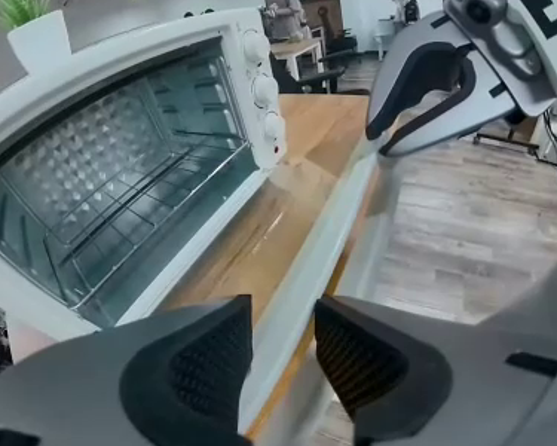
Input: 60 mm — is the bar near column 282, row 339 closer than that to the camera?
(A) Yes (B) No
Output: (B) No
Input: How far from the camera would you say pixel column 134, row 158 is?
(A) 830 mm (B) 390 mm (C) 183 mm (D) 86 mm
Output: (B) 390 mm
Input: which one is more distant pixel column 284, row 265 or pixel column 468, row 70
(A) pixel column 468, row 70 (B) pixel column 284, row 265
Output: (B) pixel column 284, row 265
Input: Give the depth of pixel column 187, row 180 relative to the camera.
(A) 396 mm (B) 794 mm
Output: (A) 396 mm
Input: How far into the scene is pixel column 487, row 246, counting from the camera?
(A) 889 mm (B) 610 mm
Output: (A) 889 mm
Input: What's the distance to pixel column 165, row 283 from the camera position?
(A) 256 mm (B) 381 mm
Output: (A) 256 mm
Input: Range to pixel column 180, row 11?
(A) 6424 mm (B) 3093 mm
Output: (B) 3093 mm
